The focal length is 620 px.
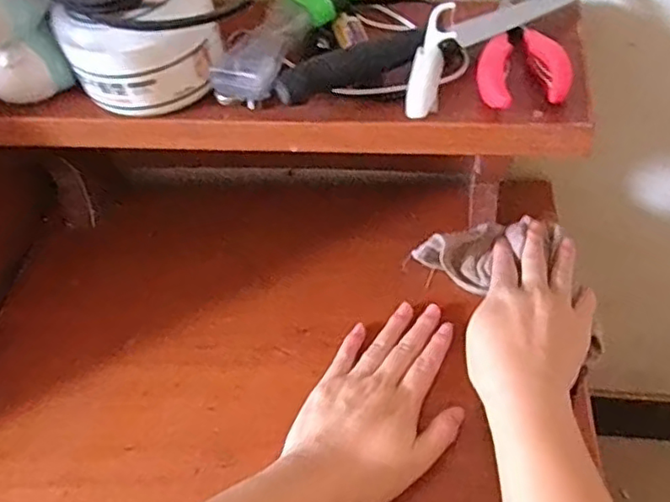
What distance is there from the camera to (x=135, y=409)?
47.2cm

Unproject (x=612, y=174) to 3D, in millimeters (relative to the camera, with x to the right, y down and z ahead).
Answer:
(257, -71, 560)

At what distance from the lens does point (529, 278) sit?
463mm

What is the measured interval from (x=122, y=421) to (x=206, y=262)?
0.214 metres

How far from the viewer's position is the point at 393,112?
1.304 ft

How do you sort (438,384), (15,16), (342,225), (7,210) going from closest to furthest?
1. (15,16)
2. (438,384)
3. (7,210)
4. (342,225)

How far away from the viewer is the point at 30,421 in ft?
1.572

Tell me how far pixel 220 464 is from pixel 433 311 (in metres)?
0.194

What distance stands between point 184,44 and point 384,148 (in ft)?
0.431

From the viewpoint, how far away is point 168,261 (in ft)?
2.087

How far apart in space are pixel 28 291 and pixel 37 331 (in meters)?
0.035

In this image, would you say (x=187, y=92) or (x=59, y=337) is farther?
(x=59, y=337)

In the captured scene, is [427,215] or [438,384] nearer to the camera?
[438,384]

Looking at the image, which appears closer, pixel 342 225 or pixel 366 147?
pixel 366 147

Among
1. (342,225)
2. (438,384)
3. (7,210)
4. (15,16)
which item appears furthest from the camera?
(342,225)

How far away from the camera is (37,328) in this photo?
1.863 feet

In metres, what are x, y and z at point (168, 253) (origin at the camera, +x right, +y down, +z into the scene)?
(-0.161, 0.004, 0.636)

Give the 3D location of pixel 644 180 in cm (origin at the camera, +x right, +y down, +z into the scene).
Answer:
(28.9, -6.6, 56.1)

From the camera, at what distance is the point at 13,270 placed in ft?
1.838

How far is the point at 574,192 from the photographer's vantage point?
57.6 cm

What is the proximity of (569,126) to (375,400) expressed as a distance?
217 millimetres

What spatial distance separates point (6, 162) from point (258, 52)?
0.886 ft

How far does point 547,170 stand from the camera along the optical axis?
22.30 inches
